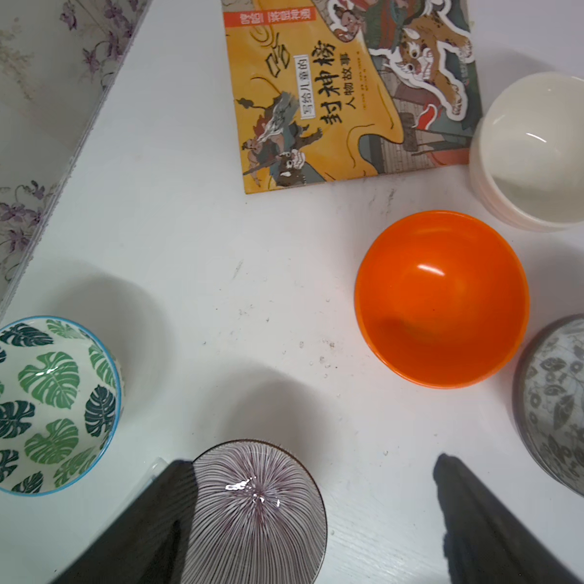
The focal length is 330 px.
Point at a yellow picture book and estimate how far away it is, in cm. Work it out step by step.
Position in the image: (356, 78)
Edge pixels: (234, 97), (474, 67)
Size in the image = sqrt((474 - 234)**2 + (97 - 67)**2) = 242 px
Physical size ~ 22.7 cm
Distance = focal length * physical size / size in the image = 330 * 22.7 / 242 = 31.0 cm
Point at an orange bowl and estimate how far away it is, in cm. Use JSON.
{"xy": [440, 284], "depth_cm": 27.0}
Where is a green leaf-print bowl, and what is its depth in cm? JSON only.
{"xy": [38, 414], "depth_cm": 27.9}
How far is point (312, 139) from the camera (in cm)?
30.8
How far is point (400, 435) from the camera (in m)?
0.285
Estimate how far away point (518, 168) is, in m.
0.308
